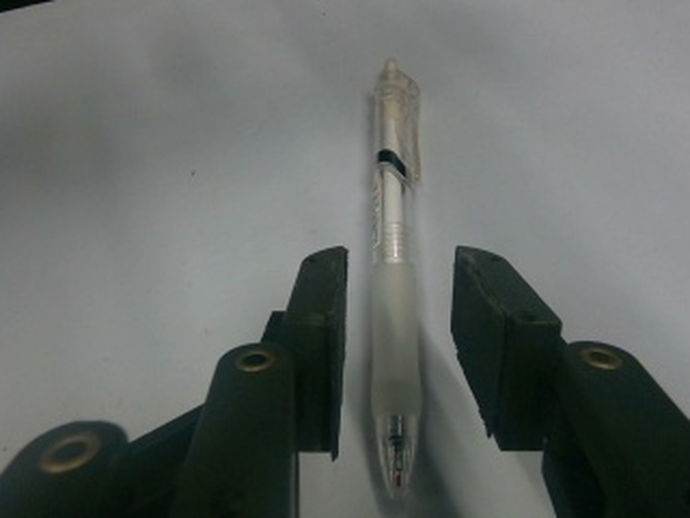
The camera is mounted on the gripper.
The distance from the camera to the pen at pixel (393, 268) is 12.5 centimetres.
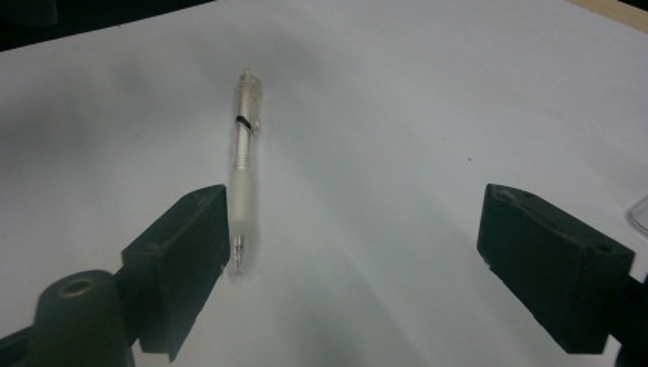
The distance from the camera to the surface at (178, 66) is 24.6 centimetres.
